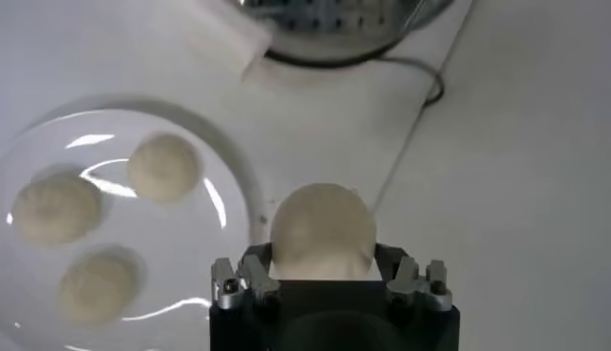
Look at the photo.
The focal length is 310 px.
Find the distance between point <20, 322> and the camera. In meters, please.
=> 0.407
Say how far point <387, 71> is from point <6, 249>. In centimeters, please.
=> 60.0
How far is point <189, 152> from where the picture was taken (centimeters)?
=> 44.3
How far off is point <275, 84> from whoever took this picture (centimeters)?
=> 47.2
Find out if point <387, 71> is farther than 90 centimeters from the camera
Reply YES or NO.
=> NO
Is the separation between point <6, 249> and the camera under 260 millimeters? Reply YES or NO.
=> NO
